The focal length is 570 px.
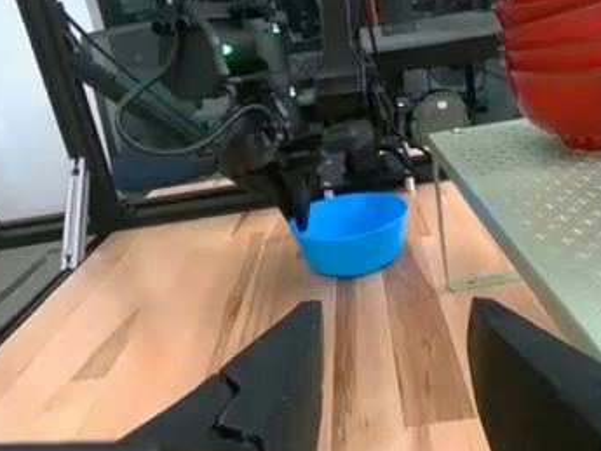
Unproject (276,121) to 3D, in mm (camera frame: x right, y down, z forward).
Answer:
(-20, -91, 496)

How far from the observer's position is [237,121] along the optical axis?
47.8 centimetres

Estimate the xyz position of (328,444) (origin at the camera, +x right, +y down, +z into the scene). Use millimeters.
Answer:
(17, 132, 337)

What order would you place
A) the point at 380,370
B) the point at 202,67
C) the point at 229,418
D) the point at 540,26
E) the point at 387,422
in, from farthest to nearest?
1. the point at 202,67
2. the point at 380,370
3. the point at 387,422
4. the point at 540,26
5. the point at 229,418

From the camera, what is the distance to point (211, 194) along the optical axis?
2.758 feet

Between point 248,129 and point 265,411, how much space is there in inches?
16.86

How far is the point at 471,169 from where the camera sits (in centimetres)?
33.3

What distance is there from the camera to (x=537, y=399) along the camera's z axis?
7.1 centimetres

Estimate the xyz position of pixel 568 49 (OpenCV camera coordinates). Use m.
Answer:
(0.142, -0.093, 0.287)

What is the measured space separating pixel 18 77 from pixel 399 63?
2.902 metres

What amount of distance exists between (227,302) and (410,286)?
175 millimetres

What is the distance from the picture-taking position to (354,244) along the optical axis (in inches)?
20.63

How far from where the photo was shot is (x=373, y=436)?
33.6 centimetres

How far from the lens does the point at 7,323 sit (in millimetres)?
600

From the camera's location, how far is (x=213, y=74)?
45.5 cm

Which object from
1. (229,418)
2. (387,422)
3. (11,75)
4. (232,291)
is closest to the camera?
(229,418)

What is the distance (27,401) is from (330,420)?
250 mm

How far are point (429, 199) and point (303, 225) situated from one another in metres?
0.199

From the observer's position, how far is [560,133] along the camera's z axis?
12.50 inches

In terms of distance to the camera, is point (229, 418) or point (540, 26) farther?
point (540, 26)

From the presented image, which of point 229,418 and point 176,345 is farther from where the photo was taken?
point 176,345

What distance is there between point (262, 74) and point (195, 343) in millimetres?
239
